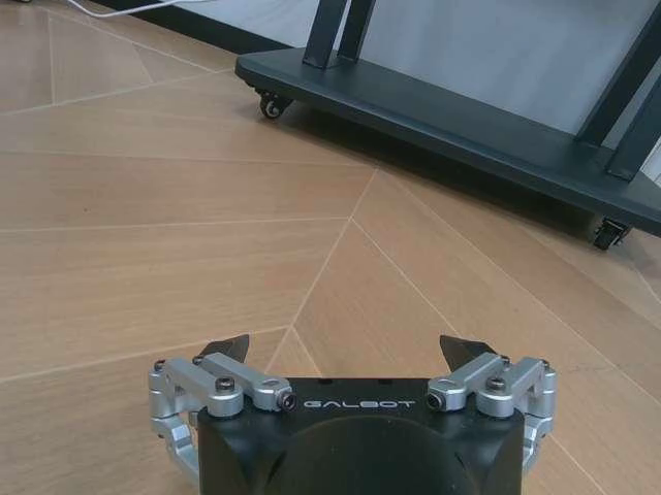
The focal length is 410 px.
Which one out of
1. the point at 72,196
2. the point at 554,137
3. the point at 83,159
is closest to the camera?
the point at 72,196

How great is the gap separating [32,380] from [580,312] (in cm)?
49.1

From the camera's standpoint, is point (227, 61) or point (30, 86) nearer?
point (30, 86)

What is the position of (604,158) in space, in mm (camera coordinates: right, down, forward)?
(511, -170, 733)

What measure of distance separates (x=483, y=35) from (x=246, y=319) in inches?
34.73

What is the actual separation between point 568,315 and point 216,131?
0.501m

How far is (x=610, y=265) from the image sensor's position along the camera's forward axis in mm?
566

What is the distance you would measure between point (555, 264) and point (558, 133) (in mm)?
456

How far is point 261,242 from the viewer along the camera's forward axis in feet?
1.252

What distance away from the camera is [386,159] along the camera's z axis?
2.195 feet

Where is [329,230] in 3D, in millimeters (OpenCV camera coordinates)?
(5, -22, 434)

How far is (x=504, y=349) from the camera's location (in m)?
0.352

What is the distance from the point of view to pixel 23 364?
0.737 feet

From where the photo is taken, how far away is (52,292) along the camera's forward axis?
27.0 centimetres

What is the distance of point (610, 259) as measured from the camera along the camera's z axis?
588 millimetres

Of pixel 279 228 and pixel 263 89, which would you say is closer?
pixel 279 228

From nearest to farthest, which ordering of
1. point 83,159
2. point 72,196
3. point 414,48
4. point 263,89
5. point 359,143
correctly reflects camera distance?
point 72,196
point 83,159
point 263,89
point 359,143
point 414,48

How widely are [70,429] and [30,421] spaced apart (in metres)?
0.020

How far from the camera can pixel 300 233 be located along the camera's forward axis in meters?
0.414

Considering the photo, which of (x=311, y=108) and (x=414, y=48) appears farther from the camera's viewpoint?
(x=414, y=48)

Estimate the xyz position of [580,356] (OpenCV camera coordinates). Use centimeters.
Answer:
(23.8, 9.8, 37.4)

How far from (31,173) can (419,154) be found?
590 mm

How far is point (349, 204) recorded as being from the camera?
0.499 metres
